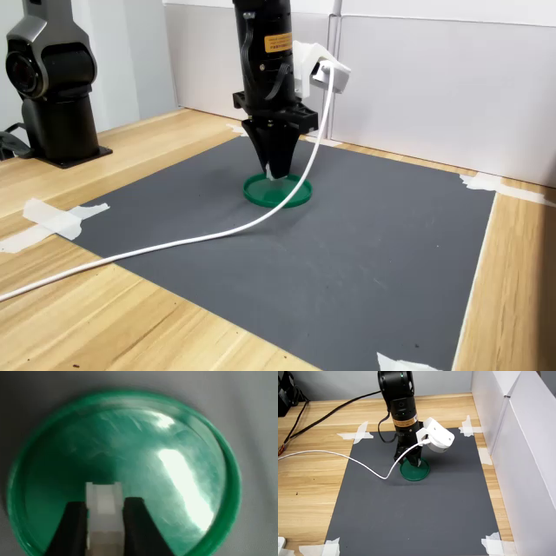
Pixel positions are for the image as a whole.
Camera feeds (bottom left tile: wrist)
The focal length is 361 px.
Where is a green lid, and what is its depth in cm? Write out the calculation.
Location: (194, 546)
Opposite edges: (11, 473), (240, 484)
Apparent size = sqrt((240 - 11)**2 + (484 - 473)**2) = 229 px
Physical size ~ 8.8 cm
Distance from the camera = focal length * physical size / apparent size = 361 * 8.8 / 229 = 13.9 cm
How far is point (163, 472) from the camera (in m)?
0.139
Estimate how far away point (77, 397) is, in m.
0.131
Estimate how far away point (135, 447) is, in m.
0.135
